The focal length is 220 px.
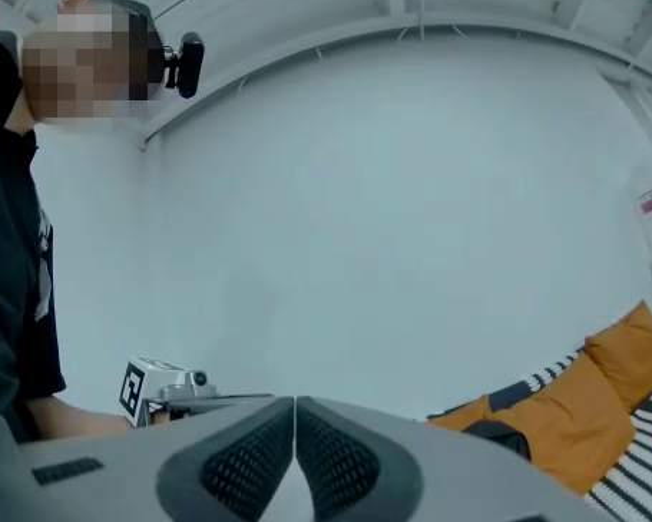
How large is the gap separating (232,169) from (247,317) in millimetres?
795

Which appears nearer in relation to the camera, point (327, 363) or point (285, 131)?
point (327, 363)

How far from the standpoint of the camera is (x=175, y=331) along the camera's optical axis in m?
0.883

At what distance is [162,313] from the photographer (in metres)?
0.915

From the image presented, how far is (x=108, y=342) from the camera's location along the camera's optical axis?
0.655m

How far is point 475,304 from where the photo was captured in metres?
0.757

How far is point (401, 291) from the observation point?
2.667ft

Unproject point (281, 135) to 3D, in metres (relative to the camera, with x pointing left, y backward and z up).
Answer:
(0.220, -1.091, 0.683)

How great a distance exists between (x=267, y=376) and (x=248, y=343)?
0.161m

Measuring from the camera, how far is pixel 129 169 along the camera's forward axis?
40.72 inches

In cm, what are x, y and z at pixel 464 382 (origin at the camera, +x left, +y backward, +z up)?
(-53.8, -68.4, -43.1)

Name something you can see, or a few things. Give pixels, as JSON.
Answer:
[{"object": "backpack", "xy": [497, 435]}]

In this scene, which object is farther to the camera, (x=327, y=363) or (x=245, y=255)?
(x=245, y=255)

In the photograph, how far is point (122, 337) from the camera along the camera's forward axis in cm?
73.5

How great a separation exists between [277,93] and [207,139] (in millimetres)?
524

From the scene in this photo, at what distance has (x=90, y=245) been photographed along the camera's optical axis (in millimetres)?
701

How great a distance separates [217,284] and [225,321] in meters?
0.183

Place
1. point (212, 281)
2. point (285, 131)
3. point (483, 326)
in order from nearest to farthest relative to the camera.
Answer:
point (483, 326)
point (212, 281)
point (285, 131)
